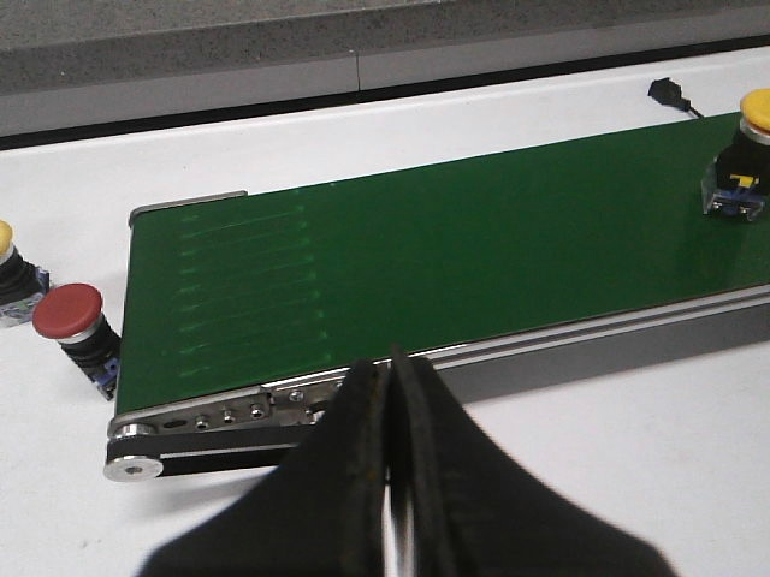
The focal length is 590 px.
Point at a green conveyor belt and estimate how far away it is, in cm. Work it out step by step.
Position in the image: (286, 283)
Opposite edges: (126, 314), (699, 199)
Size in the image = sqrt((699 - 126)^2 + (314 - 199)^2) = 584 px
Physical size ≈ 36.4 cm
Distance from the camera = focal length * physical size / size in the image = 590 * 36.4 / 584 = 36.8 cm
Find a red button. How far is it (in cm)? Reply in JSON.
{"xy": [70, 307], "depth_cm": 34.4}
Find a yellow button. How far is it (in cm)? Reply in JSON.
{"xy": [6, 233], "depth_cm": 38.8}
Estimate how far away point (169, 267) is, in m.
0.368
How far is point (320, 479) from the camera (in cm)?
7.3
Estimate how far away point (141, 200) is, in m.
0.506
